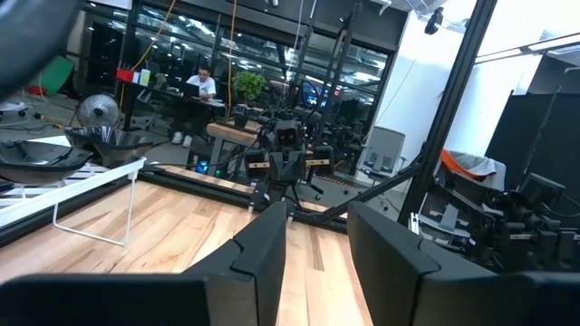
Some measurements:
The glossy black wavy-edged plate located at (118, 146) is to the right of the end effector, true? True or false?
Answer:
false
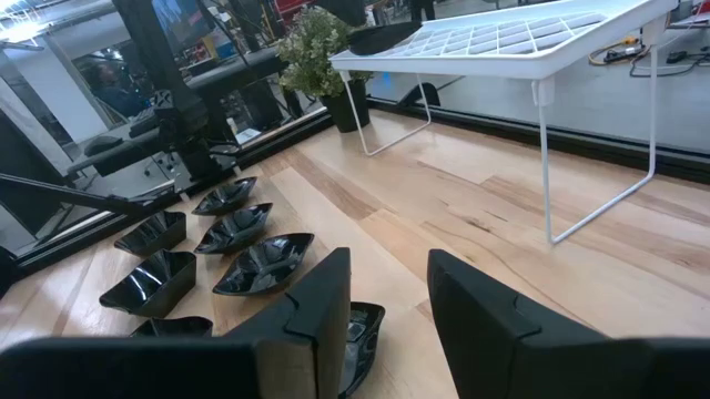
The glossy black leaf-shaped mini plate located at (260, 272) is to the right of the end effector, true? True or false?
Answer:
false
